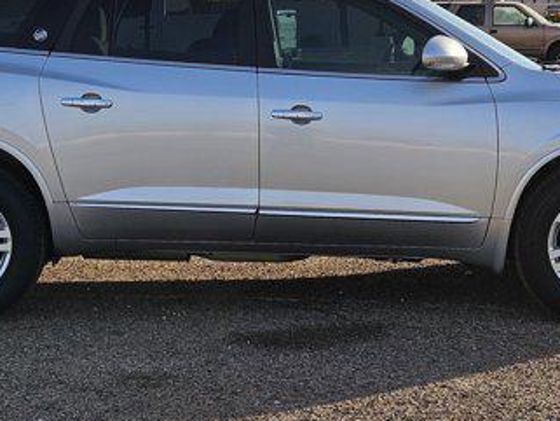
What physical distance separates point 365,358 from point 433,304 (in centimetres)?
123

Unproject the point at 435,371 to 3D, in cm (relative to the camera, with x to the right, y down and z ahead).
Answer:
(69, 71, 595)

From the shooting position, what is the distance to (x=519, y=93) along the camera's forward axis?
6686 mm

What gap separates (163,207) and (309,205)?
743 mm

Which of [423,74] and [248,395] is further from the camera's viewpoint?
[423,74]

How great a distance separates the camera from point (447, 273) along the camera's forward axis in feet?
26.6

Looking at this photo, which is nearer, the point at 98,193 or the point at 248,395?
the point at 248,395

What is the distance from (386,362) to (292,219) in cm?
96

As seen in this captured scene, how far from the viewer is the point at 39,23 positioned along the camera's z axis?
6.83 meters

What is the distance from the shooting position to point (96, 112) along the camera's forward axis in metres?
6.65

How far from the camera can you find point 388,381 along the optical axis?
5.79 m

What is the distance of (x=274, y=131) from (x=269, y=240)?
564mm

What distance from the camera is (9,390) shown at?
224 inches

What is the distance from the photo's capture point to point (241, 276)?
805cm

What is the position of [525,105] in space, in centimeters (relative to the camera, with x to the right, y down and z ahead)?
(124, -53, 666)

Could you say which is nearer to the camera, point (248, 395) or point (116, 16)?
point (248, 395)

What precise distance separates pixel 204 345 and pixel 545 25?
2558 centimetres

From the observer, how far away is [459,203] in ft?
21.8

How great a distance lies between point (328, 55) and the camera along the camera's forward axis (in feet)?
22.1

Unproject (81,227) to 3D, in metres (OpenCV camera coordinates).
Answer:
(-1.02, 0.09, 6.78)

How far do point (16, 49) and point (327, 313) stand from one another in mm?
2145
